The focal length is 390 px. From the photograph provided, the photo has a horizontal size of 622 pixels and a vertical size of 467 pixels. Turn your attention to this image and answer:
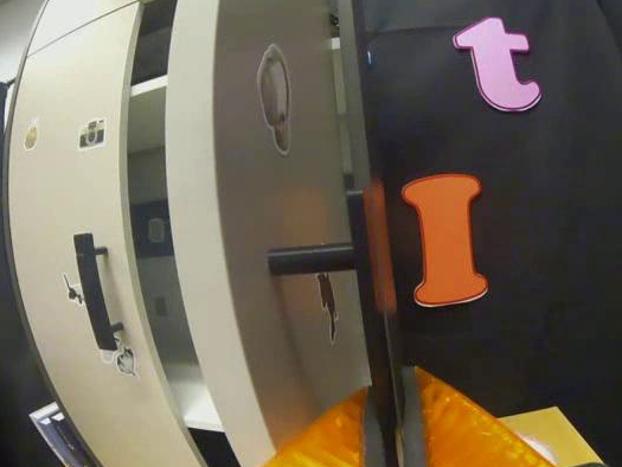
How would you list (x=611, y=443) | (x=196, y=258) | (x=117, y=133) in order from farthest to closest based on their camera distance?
(x=611, y=443) → (x=117, y=133) → (x=196, y=258)

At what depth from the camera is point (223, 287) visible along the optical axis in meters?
0.098

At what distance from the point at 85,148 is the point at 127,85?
65 millimetres

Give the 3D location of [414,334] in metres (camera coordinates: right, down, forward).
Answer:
(0.156, 0.181, 0.557)

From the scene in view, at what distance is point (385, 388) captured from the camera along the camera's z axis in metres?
0.122

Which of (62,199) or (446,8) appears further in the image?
(446,8)

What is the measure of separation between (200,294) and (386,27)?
23.93 inches

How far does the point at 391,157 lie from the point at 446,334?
32.3 cm

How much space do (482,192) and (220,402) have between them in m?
0.515

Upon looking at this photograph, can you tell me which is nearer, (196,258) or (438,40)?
(196,258)

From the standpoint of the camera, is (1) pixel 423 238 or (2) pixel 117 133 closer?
(2) pixel 117 133

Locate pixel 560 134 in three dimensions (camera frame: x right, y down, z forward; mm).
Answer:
(377, -174, 470)

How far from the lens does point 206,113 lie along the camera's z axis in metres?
0.094

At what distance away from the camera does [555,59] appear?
1.515 feet

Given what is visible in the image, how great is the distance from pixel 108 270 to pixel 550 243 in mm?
562

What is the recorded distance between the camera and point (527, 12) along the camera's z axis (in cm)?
47.0

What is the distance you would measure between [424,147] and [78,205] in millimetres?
462

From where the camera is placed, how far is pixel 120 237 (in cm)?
25.8

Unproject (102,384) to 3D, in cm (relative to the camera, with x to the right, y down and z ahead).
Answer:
(-19.6, 15.2, 28.1)

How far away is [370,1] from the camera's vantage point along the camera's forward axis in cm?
54.0

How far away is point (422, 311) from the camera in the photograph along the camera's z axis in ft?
1.807

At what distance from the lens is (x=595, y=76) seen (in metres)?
0.442

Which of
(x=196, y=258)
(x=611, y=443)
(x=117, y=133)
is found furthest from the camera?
(x=611, y=443)
